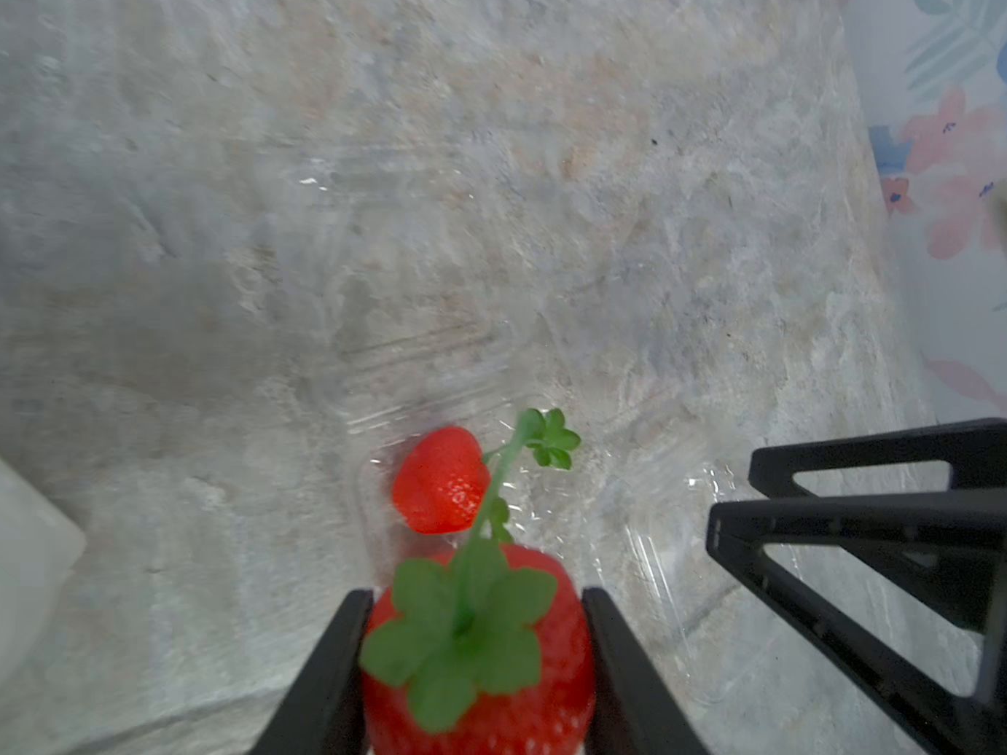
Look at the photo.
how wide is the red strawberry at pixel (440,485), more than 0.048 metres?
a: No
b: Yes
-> a: No
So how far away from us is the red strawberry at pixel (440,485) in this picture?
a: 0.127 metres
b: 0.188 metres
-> b: 0.188 metres
